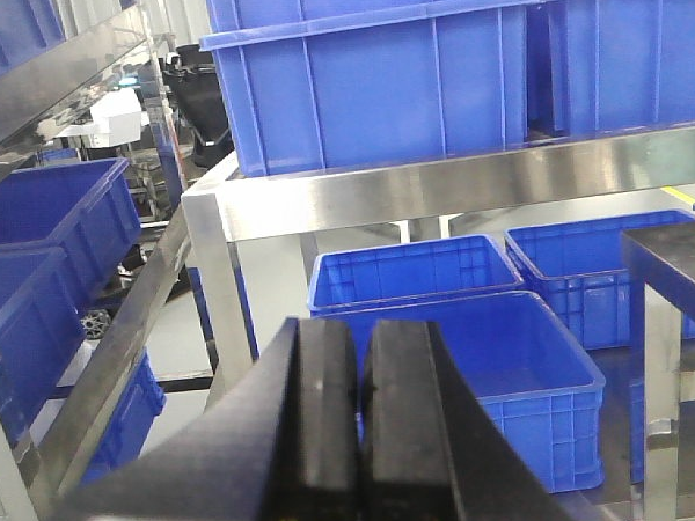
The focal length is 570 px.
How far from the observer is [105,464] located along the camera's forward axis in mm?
1038

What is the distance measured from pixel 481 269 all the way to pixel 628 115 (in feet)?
2.546

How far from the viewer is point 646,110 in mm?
634

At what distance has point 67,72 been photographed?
86.7 centimetres

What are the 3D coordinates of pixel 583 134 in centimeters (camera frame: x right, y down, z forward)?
(26.0, -13.9, 63.2)

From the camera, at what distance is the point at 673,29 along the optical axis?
0.605 metres

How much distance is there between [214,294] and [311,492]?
0.580 m

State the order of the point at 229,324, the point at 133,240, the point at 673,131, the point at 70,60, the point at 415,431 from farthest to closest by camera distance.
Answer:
the point at 133,240, the point at 70,60, the point at 229,324, the point at 673,131, the point at 415,431

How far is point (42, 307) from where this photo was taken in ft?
2.840

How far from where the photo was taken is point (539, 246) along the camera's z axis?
1.361 m

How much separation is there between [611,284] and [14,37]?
116.6 centimetres

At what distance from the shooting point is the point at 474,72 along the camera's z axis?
603mm

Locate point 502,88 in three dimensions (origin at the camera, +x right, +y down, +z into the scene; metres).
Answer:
(0.165, -0.183, 0.605)

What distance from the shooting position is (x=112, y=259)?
1141mm

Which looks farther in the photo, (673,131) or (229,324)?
(229,324)

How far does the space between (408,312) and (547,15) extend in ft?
1.828

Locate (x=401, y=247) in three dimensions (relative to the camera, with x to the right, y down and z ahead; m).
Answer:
(0.131, -0.033, 1.383)

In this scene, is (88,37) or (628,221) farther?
(628,221)

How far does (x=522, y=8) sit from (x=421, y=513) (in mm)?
615

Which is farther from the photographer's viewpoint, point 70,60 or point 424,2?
point 70,60

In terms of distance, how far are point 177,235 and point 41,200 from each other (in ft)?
1.070

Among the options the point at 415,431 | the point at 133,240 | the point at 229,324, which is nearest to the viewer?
the point at 415,431

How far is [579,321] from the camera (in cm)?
112.9
